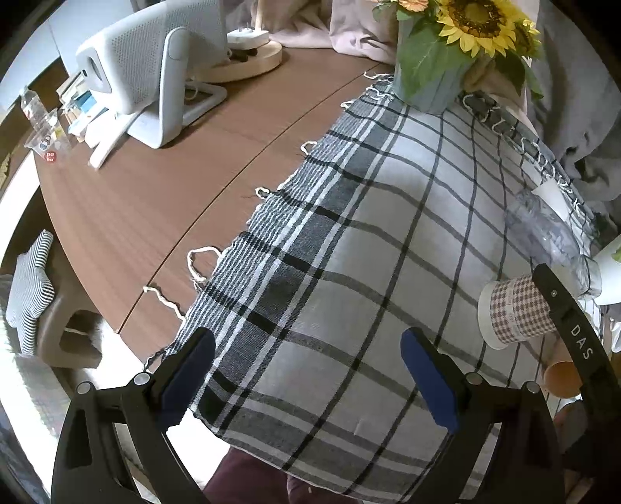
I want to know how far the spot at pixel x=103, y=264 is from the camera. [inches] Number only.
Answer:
7.2
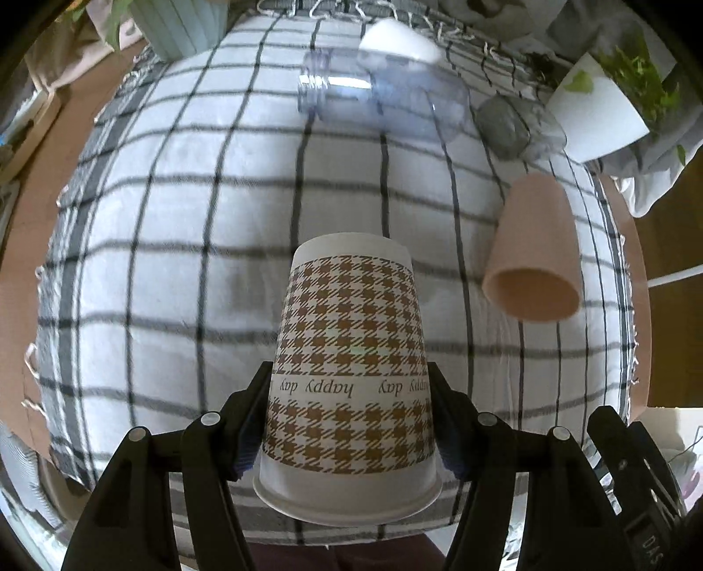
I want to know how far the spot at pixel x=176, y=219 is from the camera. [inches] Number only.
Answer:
6.0
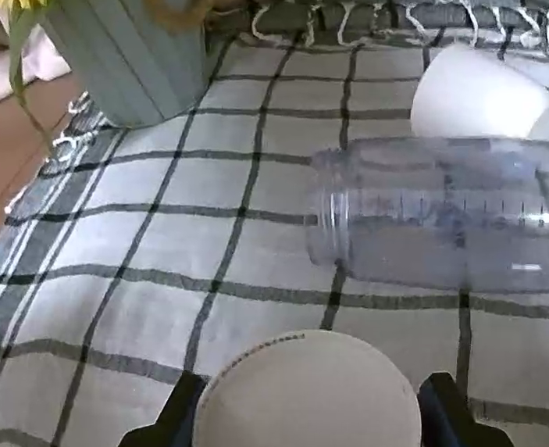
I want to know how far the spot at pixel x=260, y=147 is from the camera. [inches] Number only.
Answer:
12.6
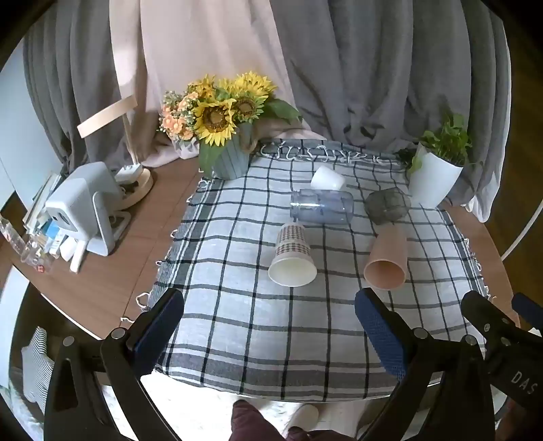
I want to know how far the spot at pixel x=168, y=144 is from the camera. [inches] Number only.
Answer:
25.5
